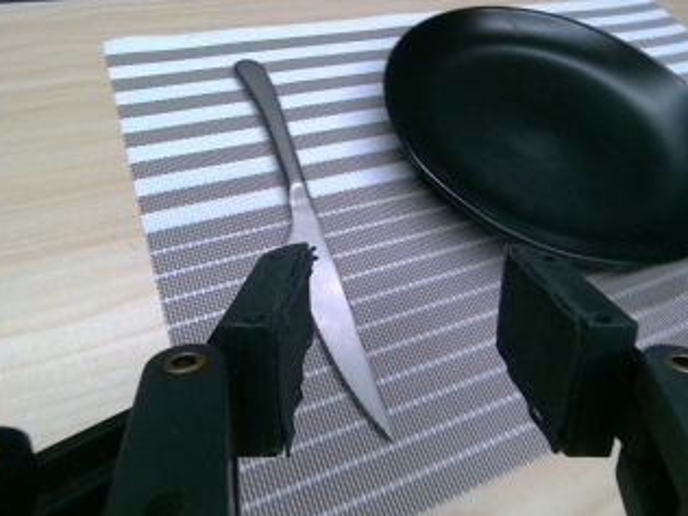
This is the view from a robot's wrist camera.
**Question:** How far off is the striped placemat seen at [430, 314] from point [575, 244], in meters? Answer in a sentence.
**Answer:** A straight line from point [575, 244] to the striped placemat seen at [430, 314] would be 0.078 m long.

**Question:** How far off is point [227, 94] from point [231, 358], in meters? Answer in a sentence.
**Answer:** A straight line from point [231, 358] to point [227, 94] would be 0.237 m long.

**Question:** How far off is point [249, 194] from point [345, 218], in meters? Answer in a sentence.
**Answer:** A straight line from point [345, 218] to point [249, 194] would be 0.050 m long.

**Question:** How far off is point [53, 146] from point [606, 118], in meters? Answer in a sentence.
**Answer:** A straight line from point [606, 118] to point [53, 146] would be 0.320 m long.

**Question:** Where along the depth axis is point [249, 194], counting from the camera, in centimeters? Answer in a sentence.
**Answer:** The z-distance from the camera to point [249, 194] is 24.1 cm.

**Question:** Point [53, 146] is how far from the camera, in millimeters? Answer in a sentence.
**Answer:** From where the picture was taken, point [53, 146] is about 244 mm away.

